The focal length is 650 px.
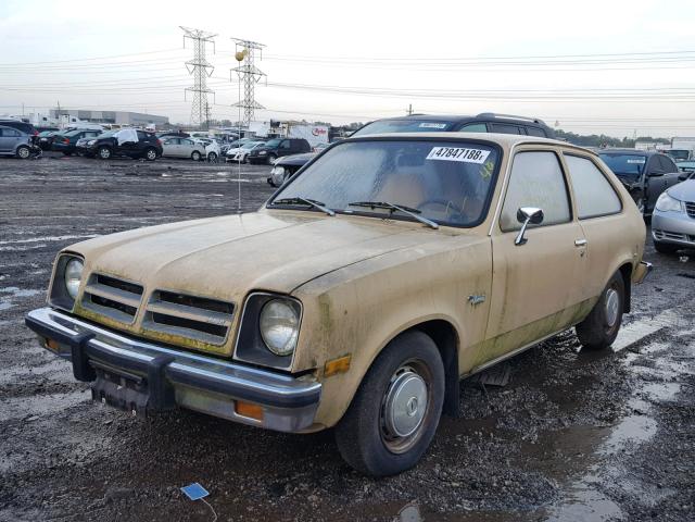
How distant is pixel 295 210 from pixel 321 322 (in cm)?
177

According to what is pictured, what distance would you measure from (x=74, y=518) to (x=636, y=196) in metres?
12.9

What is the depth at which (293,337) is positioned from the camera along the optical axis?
272 centimetres

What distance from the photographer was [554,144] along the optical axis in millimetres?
4605

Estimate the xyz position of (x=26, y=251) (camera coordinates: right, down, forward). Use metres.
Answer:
(-4.24, -0.12, 8.57)

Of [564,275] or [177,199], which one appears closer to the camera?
[564,275]

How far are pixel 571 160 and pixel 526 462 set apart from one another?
7.75ft

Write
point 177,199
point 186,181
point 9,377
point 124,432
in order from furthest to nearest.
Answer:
point 186,181, point 177,199, point 9,377, point 124,432

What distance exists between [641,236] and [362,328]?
361cm

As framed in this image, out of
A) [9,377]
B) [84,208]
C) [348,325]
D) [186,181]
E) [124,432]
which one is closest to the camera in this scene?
[348,325]

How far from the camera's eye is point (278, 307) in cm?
278

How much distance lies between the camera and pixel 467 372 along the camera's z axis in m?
3.70

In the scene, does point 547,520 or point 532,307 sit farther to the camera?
point 532,307

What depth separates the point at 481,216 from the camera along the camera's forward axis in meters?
3.74

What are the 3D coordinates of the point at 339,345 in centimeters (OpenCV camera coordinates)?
(-3, 36, 274)

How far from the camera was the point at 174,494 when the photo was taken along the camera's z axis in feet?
10.0

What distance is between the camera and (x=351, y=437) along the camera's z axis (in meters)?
3.01

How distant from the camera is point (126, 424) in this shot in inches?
150

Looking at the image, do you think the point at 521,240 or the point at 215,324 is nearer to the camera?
the point at 215,324

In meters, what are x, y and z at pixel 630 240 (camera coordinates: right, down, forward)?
(2.29, -0.16, 5.26)

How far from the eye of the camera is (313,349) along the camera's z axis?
2.67m

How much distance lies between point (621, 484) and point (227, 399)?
6.82 ft

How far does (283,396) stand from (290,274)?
1.76 ft
